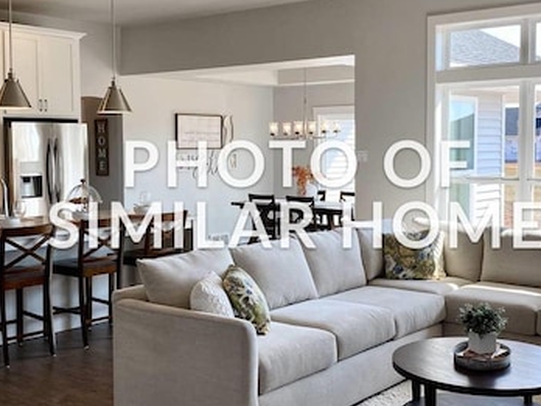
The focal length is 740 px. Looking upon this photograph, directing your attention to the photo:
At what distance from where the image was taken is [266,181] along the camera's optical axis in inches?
488

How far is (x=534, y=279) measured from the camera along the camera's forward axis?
5.39m

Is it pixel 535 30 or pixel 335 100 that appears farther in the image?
pixel 335 100

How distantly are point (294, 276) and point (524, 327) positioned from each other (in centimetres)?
153

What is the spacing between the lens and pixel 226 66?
8207mm

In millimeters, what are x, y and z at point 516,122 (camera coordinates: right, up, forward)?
(2144, 703, 6380)

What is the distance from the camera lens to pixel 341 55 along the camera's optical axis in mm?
7211

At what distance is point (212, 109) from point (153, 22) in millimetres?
2445

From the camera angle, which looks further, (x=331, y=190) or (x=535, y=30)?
(x=331, y=190)

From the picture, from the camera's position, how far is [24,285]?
5315 millimetres

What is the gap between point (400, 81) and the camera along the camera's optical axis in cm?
680

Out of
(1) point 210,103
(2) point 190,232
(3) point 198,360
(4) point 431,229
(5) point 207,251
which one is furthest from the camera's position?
(1) point 210,103

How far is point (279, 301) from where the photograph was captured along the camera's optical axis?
466 cm

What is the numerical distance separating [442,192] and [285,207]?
2610 mm

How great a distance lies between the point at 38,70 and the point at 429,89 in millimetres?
4018

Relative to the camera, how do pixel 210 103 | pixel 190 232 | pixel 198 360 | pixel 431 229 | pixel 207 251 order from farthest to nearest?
pixel 210 103
pixel 190 232
pixel 431 229
pixel 207 251
pixel 198 360

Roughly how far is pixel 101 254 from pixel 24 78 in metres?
2.64

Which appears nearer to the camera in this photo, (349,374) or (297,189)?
(349,374)

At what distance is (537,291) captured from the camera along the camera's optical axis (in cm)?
522

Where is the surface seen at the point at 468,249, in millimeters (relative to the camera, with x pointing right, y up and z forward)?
(1561, -367, 5799)

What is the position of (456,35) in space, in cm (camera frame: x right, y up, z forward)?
(167, 151, 659)

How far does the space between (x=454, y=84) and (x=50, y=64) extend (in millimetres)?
4195

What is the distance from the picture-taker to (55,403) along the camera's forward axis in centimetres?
443
